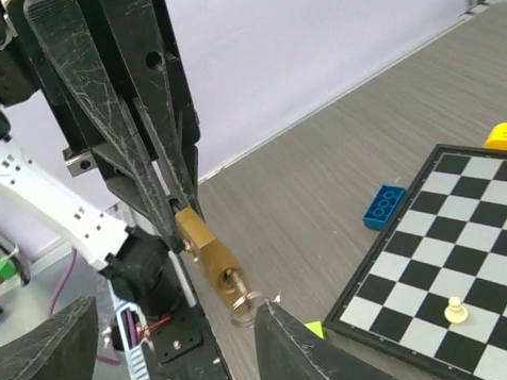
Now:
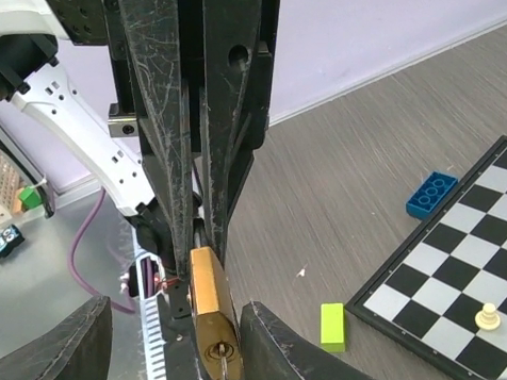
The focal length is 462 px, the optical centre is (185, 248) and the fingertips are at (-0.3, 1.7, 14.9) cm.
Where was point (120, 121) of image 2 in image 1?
[76, 160]
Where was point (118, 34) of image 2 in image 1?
[51, 82]
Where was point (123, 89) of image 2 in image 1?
[69, 133]
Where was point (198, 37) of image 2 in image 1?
[118, 62]
